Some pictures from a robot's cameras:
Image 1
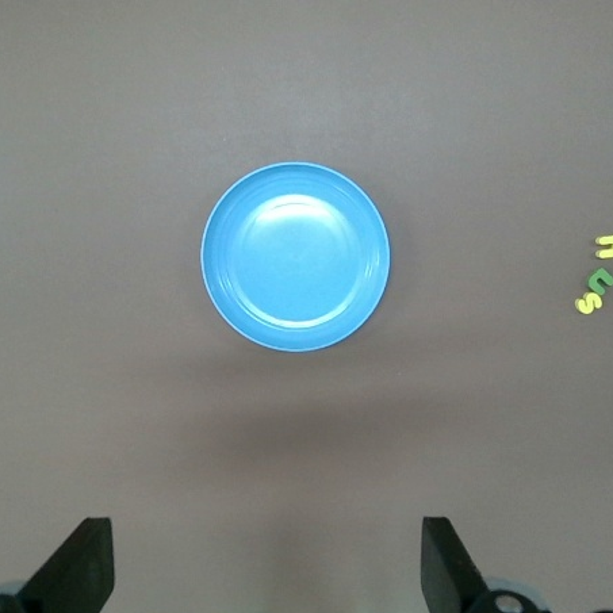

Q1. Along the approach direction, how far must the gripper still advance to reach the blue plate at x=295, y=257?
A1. about 0.414 m

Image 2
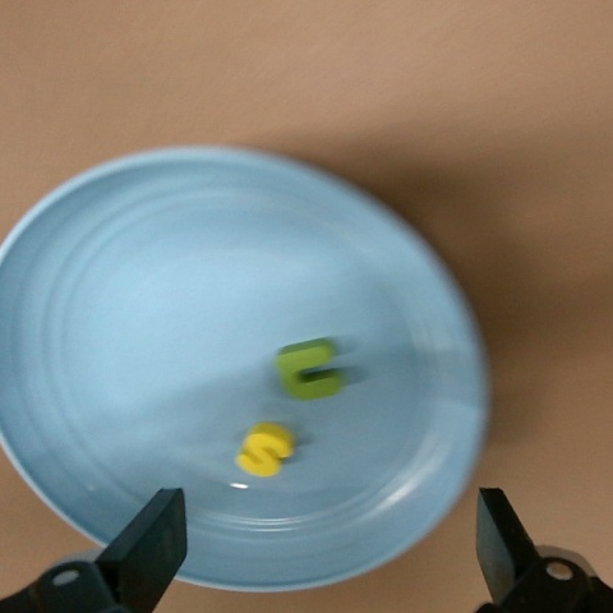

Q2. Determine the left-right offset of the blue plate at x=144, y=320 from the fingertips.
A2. left: 0.079 m

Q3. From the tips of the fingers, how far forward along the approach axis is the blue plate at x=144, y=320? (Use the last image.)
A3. about 0.042 m

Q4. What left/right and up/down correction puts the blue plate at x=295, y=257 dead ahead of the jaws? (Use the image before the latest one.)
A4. right: 0.003 m / up: 0.105 m

